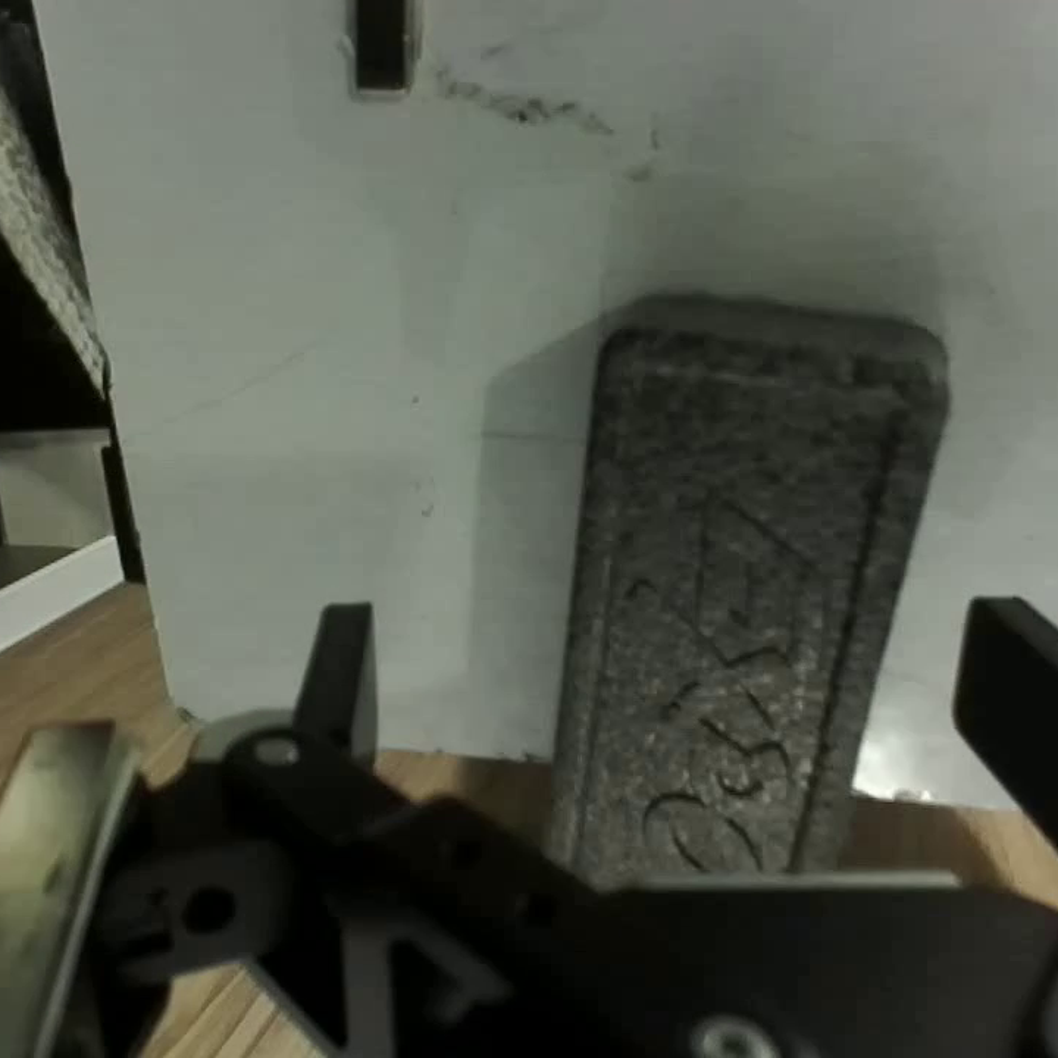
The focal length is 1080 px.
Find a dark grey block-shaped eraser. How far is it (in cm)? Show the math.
Location: (738, 559)
Edge pixels: (572, 581), (892, 617)
Size in pixels = √((892 − 572)² + (617 − 581)²) = 322 px
True size ≈ 5.0 cm
Depth = focal length × true size / size in pixels = 1080 × 5.0 / 322 = 16.8 cm
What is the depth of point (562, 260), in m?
0.190
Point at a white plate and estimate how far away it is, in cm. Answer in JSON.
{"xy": [304, 485], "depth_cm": 22.1}
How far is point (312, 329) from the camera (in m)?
0.210
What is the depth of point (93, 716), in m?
0.895
